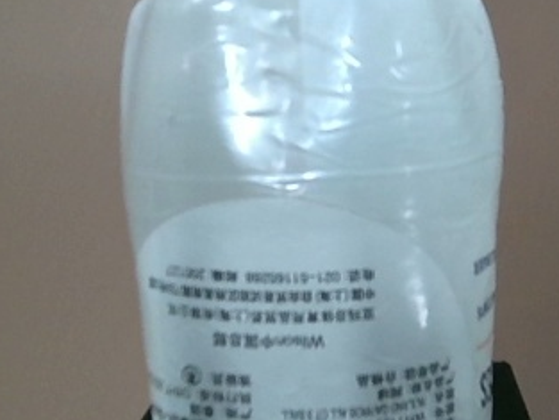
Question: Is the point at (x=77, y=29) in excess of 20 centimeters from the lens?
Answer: Yes.

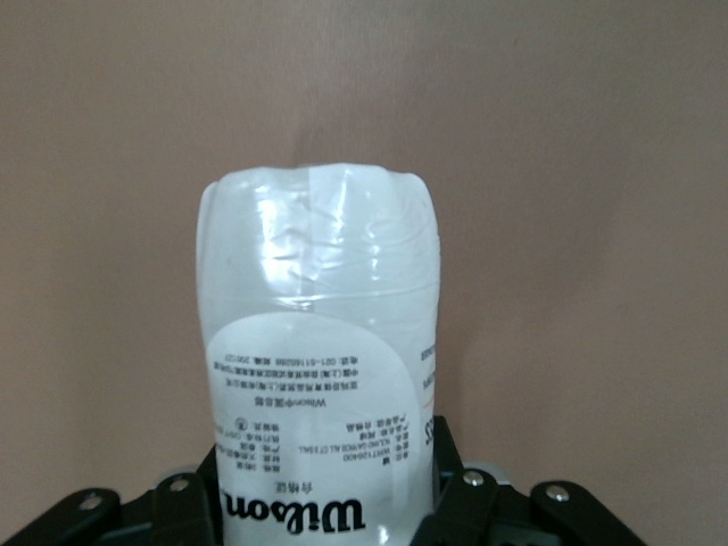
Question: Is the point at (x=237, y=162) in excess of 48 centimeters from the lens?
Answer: No.

